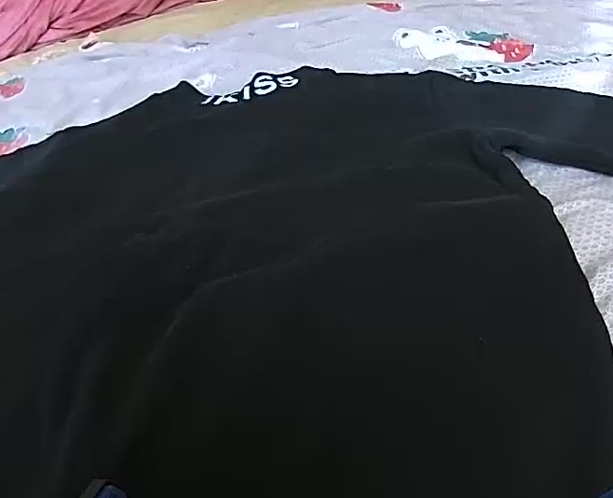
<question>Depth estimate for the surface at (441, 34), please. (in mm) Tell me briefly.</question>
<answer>Estimated at 650 millimeters.</answer>
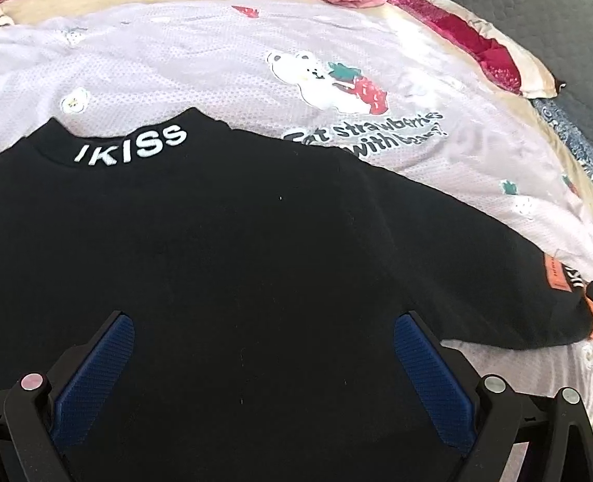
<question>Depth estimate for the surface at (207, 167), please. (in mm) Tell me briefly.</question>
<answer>Estimated at 223 millimeters.</answer>
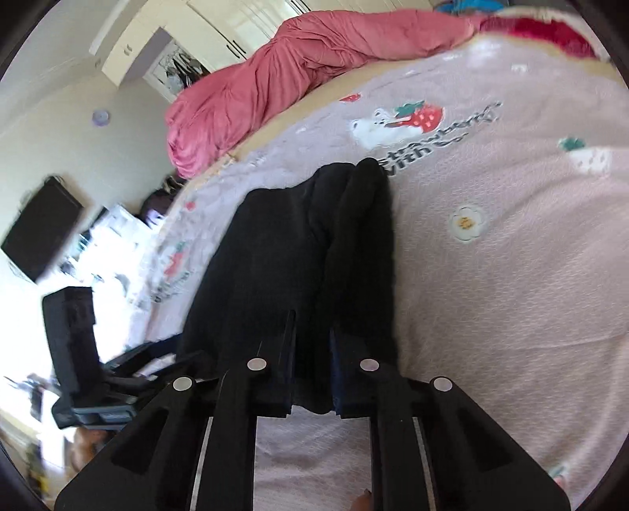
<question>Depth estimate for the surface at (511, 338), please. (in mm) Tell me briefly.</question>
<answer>Estimated at 99 millimeters.</answer>
